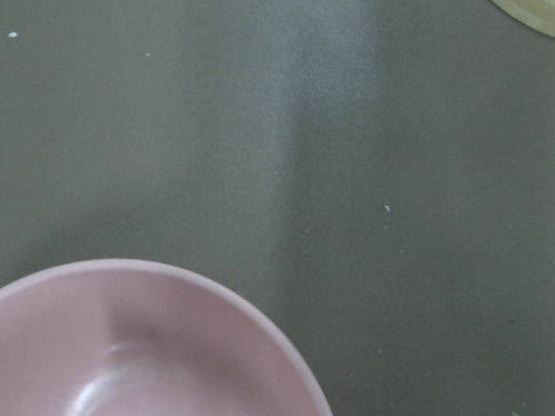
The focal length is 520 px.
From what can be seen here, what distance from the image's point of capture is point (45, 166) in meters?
0.220

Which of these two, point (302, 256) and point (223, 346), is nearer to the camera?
point (223, 346)

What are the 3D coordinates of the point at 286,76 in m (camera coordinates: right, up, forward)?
(0.004, 0.057, 0.229)

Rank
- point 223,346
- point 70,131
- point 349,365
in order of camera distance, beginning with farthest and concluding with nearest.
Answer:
point 70,131 > point 349,365 > point 223,346

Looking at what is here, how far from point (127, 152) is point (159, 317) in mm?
78

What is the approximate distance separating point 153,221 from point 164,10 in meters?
0.097

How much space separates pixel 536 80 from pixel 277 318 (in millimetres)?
151

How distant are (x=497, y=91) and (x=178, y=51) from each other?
14.0 cm

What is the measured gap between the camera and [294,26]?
235 mm

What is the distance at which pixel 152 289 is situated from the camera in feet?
0.555

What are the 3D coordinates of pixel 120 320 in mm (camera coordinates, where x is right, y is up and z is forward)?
(-54, -39, 180)

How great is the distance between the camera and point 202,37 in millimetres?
234

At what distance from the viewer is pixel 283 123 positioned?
224 millimetres

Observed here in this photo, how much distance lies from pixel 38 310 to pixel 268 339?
7.3 cm

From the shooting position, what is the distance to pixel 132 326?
0.599 ft

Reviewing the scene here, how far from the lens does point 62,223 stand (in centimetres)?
21.4

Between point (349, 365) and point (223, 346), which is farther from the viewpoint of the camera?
point (349, 365)

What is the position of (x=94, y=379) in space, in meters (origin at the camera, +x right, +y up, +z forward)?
(-0.067, -0.063, 0.189)

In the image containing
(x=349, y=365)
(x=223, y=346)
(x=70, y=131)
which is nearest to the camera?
(x=223, y=346)

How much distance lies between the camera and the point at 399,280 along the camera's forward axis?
0.207m

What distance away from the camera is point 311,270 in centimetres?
20.9

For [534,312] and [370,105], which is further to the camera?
[370,105]

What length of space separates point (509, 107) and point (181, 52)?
14.4 centimetres
